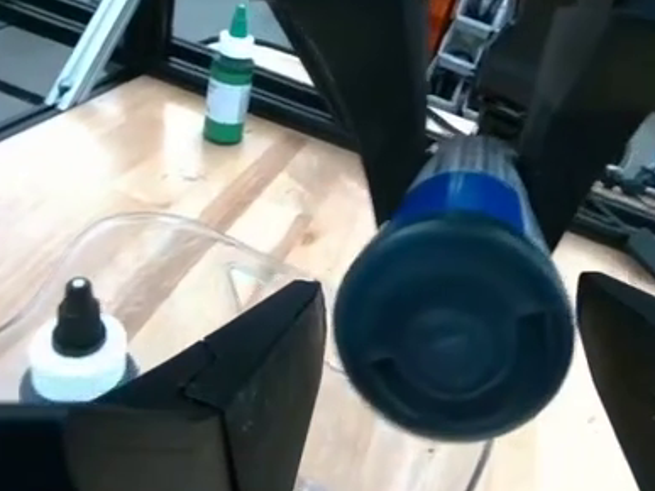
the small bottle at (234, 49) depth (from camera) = 18 in
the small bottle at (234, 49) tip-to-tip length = 5 in
